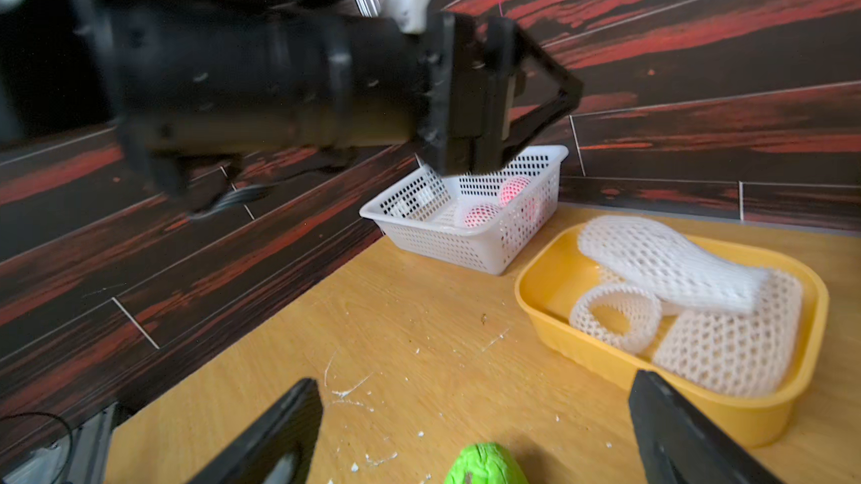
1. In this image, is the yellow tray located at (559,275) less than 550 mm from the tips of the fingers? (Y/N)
Y.
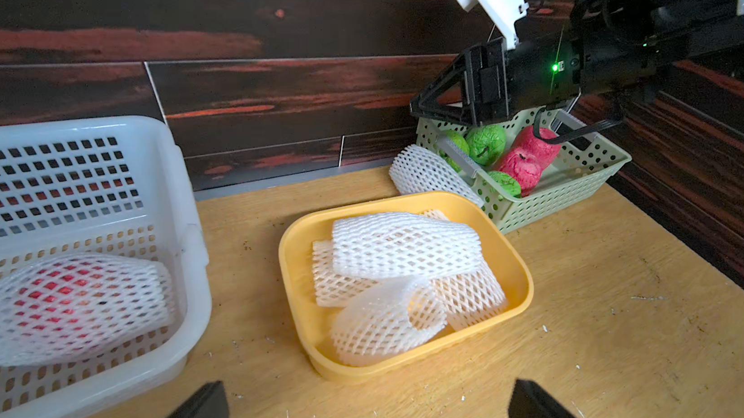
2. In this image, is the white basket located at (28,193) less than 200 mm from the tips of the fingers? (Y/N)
N.
